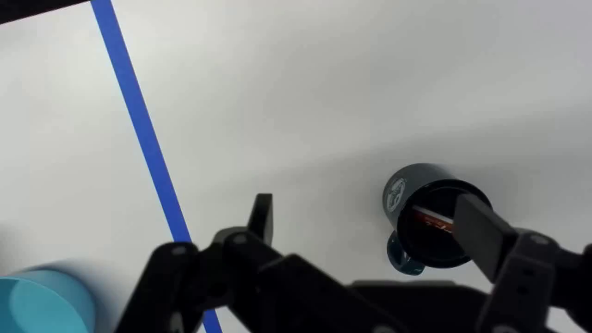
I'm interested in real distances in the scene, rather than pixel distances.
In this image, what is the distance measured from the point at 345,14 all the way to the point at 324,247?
0.298m

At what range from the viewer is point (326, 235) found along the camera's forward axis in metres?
0.465

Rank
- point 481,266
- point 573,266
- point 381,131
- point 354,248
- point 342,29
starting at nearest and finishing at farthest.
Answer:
point 573,266 → point 481,266 → point 342,29 → point 381,131 → point 354,248

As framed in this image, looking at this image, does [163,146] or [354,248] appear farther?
[354,248]

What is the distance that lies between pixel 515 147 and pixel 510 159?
0.61 inches

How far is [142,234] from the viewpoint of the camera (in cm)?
46.8

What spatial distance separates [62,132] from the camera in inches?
16.99

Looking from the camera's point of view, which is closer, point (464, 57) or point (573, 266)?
point (573, 266)

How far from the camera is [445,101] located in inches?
16.42

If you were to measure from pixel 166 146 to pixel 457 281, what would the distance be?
1.449ft

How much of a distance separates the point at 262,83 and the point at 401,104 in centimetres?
17.2

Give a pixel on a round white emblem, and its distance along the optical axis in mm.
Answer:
(395, 195), 395 mm

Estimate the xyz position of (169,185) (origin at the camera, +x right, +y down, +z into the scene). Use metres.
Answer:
(-0.170, 0.023, 0.449)

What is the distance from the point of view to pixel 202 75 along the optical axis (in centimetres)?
41.1

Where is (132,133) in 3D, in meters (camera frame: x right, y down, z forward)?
(-0.211, -0.043, 0.431)

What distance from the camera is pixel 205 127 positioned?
1.405ft

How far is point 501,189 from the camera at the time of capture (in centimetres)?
44.7

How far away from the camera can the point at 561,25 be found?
39.4cm
